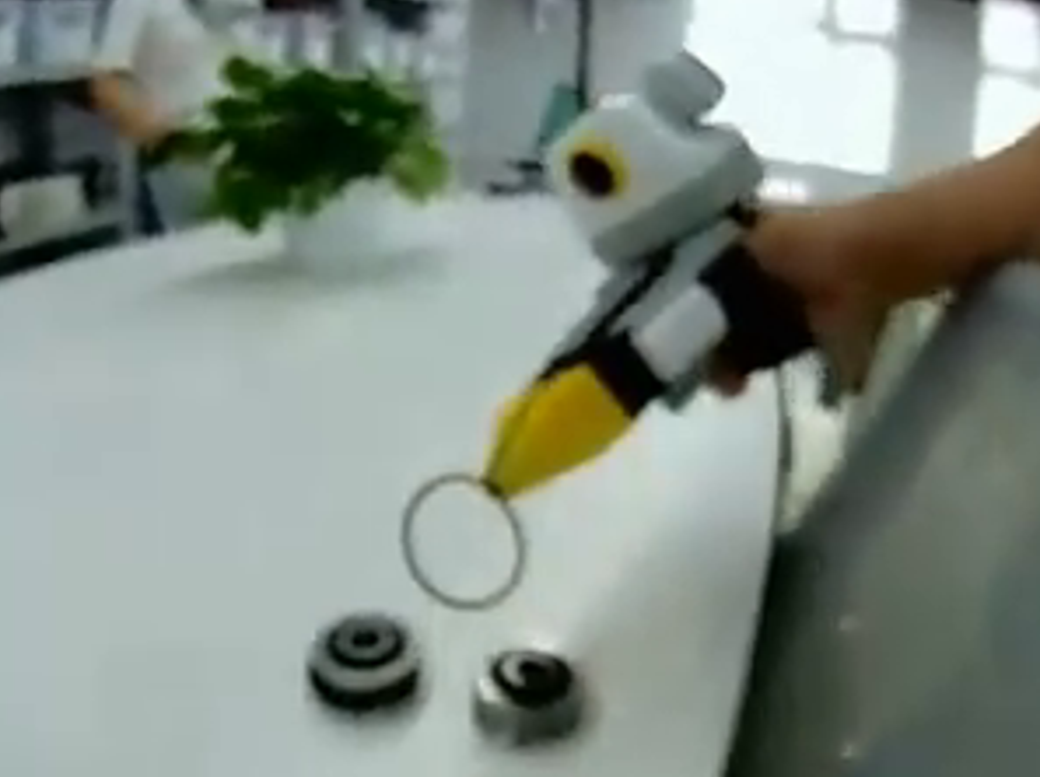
The width of the small metal wheel @ (369, 666) is 41 mm.
